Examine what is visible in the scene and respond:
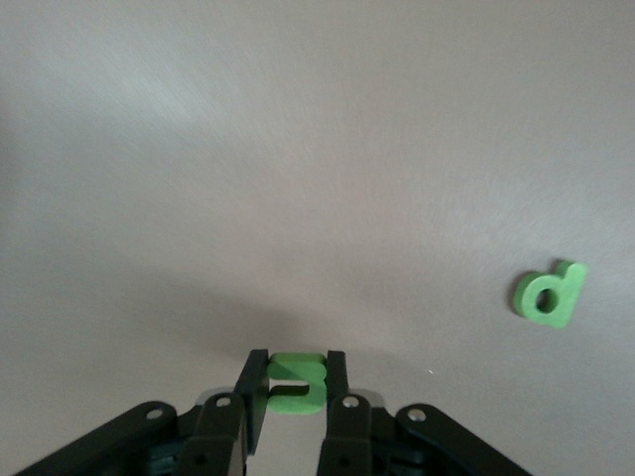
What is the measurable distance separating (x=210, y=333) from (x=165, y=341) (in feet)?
0.08

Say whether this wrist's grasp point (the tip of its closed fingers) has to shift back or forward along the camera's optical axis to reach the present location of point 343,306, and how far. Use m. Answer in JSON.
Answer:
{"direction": "forward", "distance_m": 0.026}

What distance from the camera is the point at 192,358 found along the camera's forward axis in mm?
195

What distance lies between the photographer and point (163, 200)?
18.7 cm

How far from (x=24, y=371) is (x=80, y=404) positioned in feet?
0.11

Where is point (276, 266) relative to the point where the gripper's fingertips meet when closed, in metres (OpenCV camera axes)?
(-0.011, -0.051, 0.024)

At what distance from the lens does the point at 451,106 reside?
17.8cm

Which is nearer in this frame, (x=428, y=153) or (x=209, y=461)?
(x=209, y=461)

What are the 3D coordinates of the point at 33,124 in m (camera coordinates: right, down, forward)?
(-0.139, -0.057, 0.184)

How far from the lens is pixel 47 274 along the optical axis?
19.2cm

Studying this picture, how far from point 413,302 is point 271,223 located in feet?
0.26

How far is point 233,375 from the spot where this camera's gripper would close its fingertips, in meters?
0.05

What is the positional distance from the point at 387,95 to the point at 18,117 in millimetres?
177

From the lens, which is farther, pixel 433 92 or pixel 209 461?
pixel 433 92

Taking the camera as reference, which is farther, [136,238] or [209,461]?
[136,238]

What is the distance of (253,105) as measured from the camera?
0.18 meters

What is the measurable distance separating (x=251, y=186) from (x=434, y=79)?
3.89 inches

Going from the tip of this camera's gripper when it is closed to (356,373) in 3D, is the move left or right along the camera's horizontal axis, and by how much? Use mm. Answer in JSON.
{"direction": "right", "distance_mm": 28}

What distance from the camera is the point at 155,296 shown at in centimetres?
19.2

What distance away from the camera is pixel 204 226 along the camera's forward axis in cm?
18.7

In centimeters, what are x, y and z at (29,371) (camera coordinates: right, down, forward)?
(-15.2, 6.7, 19.8)

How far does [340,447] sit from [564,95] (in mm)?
180

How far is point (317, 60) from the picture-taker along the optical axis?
0.582ft

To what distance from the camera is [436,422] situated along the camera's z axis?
0.350ft

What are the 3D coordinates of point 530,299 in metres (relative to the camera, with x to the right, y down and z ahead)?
(0.099, 0.027, 0.180)
